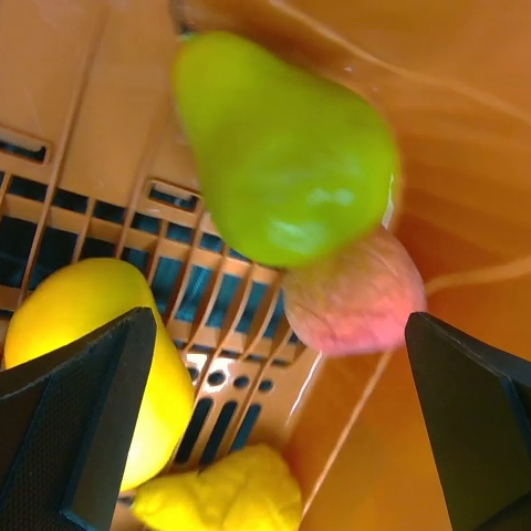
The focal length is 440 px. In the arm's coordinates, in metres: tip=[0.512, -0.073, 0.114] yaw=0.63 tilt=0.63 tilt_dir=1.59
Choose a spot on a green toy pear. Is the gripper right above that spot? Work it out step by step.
Green toy pear: pixel (297, 160)
Where the gripper would land: (222, 251)
Gap right in the image ≈ 0.010 m
Gap up in the image ≈ 0.052 m
Image right, in the arm's axes = (cos(yaw), sin(yaw)) = (cos(0.63), sin(0.63)) = (0.808, 0.589)
Image up, in the arm's axes = (-sin(yaw), cos(yaw)) = (-0.589, 0.808)
Move = gap right × image right + gap up × image up = 0.010 × (0.808, 0.589) + 0.052 × (-0.589, 0.808) = (-0.023, 0.048) m
Goal = tip + move = (0.512, -0.073) + (-0.023, 0.048) = (0.489, -0.025) m
Length of the move = √((-0.023)² + 0.048²) = 0.053 m
Lined up (within 0.02 m)? 0.053 ≥ 0.02, so no
